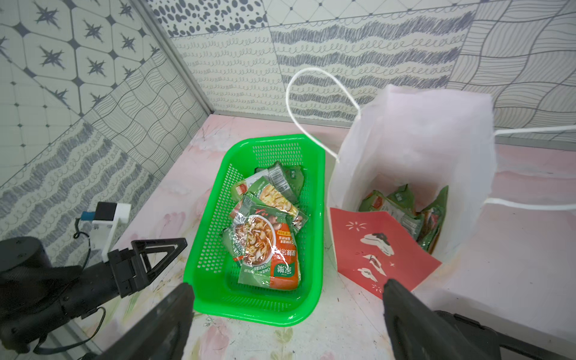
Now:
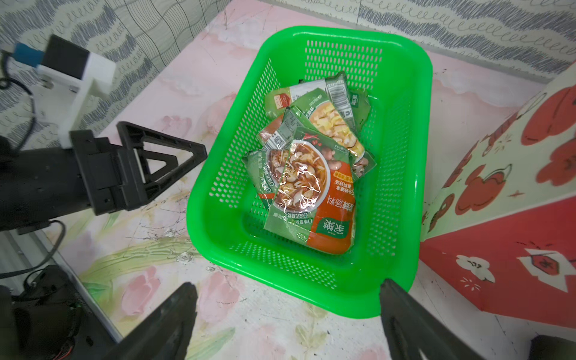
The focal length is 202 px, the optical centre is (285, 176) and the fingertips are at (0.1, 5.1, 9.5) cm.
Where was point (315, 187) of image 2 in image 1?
[267, 245]
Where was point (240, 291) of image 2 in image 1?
[229, 337]
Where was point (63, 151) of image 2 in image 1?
[104, 264]
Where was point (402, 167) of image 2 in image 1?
[321, 216]
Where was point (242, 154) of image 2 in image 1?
[219, 232]
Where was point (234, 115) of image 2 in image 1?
[210, 206]
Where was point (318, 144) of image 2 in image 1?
[265, 214]
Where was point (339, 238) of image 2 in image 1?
[289, 277]
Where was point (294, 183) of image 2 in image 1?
[254, 245]
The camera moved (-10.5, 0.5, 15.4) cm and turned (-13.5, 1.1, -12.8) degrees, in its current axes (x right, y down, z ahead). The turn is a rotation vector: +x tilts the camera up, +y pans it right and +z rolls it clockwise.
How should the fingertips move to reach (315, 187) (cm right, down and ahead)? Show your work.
Match in image 1: (267, 245)
Lens distortion: small
Without the rotation = (267, 245) rotated by (13.5, -1.1, 12.8) degrees = (255, 190)
Parallax in x = 255 - 315 = -60 px
Pixels from centre = 255 - 285 = -30 px
Depth = (focal length × move right - pixels from centre × move ahead) / parallax = (202 × (-10.5) - (-30) × 15.4) / (-60) = (-2121 - (-462)) / (-60) = -1659 / (-60) = 27.6 cm
Right of the camera = (x - centre x) × depth / focal length = (315 - 285) × 27.6 / 202 = 4.1 cm
Down from the camera = (y - centre y) × depth / focal length = (187 - 176) × 27.6 / 202 = 1.5 cm
Offset = (right, down, depth) - fingertips = (4.1, 1.5, 27.6) - (0.1, 5.1, 9.5) = (4.0, -3.6, 18.1) cm
Would closing now pinch that exact spot? no
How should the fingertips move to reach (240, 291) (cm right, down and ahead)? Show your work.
Match in image 1: (229, 337)
Lens distortion: small, but non-square pixels can throw off triangulation
Estimated depth ≈ 29.7 cm
Right of the camera ≈ -6.7 cm
Down from the camera ≈ 15.9 cm
Offset = (right, down, depth) - fingertips = (-6.7, 15.9, 29.7) - (0.1, 5.1, 9.5) = (-6.8, 10.8, 20.2) cm
Would closing now pinch that exact spot? no
